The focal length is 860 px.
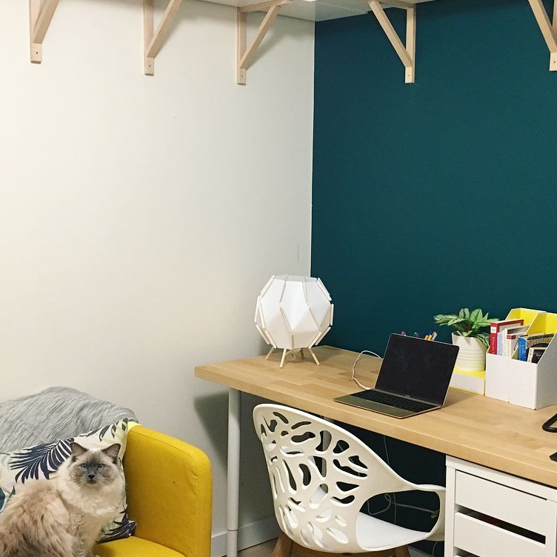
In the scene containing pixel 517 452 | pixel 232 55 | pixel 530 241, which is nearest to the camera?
pixel 517 452

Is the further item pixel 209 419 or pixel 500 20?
pixel 209 419

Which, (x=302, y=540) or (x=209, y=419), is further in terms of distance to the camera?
(x=209, y=419)

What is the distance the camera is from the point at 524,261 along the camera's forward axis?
2887 millimetres

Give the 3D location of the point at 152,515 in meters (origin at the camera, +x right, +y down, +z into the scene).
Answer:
(-0.38, 0.72, 2.63)

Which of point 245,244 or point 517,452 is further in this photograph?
point 245,244

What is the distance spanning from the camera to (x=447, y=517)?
7.58ft

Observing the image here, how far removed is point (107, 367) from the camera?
3153 millimetres

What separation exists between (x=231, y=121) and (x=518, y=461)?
1858 millimetres

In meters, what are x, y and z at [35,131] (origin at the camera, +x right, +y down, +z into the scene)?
(-0.81, -0.49, 2.90)

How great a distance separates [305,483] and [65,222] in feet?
3.96

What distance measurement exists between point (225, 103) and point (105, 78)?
0.52 meters

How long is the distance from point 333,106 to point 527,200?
3.38 feet

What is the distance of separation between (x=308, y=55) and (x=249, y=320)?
1147 millimetres

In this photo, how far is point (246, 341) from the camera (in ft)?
11.7

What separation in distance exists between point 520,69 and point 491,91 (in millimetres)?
132

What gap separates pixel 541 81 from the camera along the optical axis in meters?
2.79

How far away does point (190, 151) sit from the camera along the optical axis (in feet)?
10.8

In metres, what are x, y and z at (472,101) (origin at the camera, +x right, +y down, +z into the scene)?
(0.69, -0.63, 3.01)

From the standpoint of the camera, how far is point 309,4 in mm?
3226

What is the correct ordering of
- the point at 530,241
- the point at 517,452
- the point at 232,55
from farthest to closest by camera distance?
the point at 232,55 → the point at 530,241 → the point at 517,452

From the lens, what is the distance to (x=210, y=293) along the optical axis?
11.2 ft

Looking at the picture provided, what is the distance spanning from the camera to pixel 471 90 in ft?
9.89
